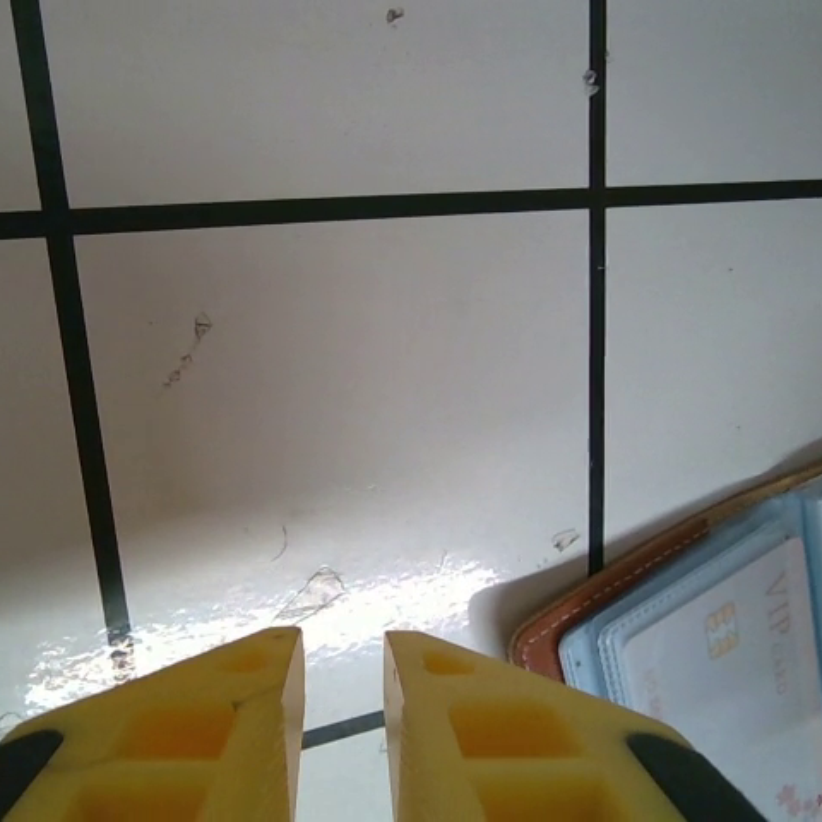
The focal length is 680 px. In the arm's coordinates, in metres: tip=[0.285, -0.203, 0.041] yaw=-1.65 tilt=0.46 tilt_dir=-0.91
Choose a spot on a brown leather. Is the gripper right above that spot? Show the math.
Brown leather: pixel (533, 649)
Spot straight below the gripper: (280, 573)
Offset right in the image ≈ 0.052 m
Offset up in the image ≈ -0.021 m
Image right, in the arm's axes = (cos(yaw), sin(yaw)) = (cos(-1.65), sin(-1.65)) = (-0.079, -0.997)
Image up, in the arm's axes = (-sin(yaw), cos(yaw)) = (0.997, -0.079)
Move = offset right × image right + offset up × image up = 0.052 × (-0.079, -0.997) + (-0.021) × (0.997, -0.079) = (-0.025, -0.050) m
Goal = tip + move = (0.285, -0.203) + (-0.025, -0.050) = (0.260, -0.253) m
Distance to move = √((-0.025)² + (-0.050)²) = 0.056 m
Lined up (within 0.02 m)? 0.056 ≥ 0.02, so no
